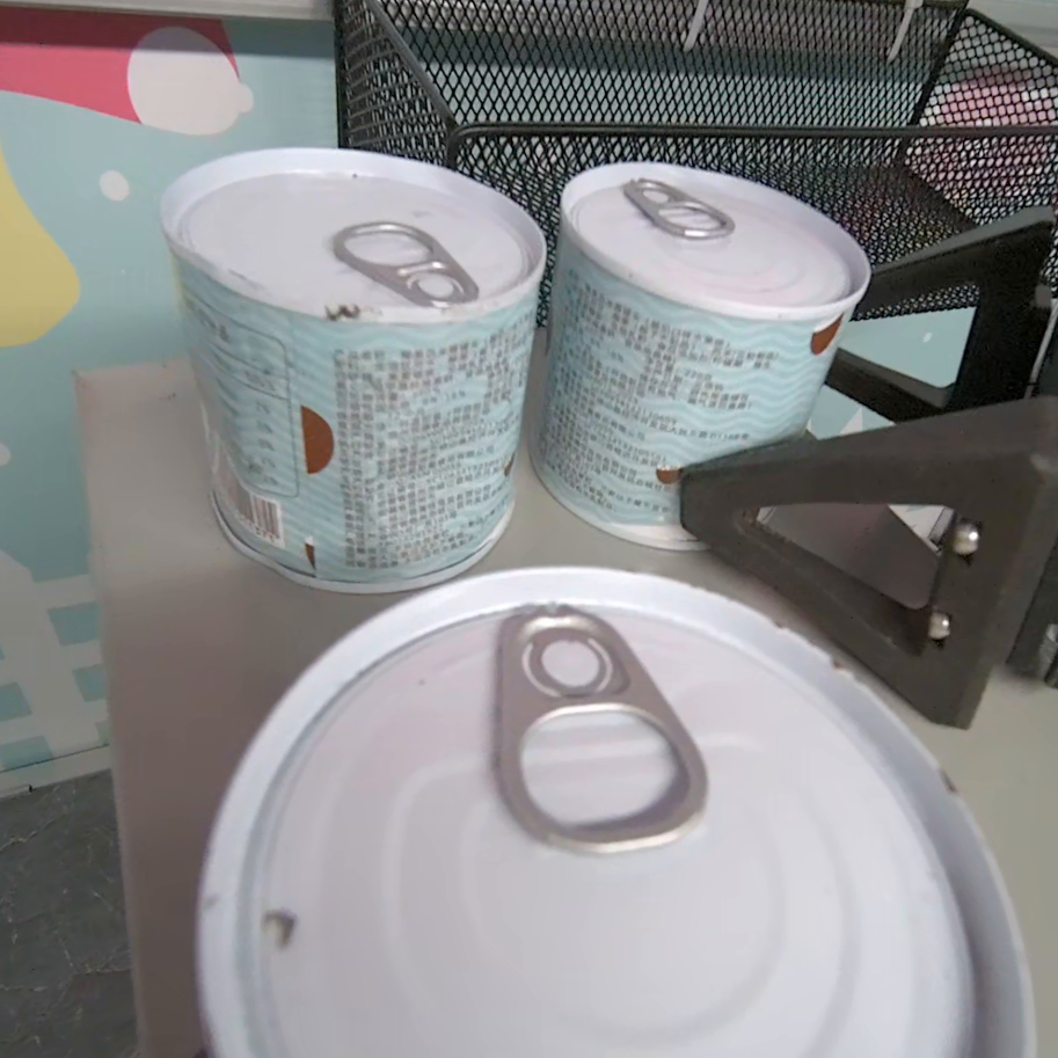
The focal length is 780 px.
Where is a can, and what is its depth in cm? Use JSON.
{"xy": [359, 271], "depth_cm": 14.6}
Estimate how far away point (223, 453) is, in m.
0.166
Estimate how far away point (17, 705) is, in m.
0.513
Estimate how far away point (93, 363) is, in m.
0.405
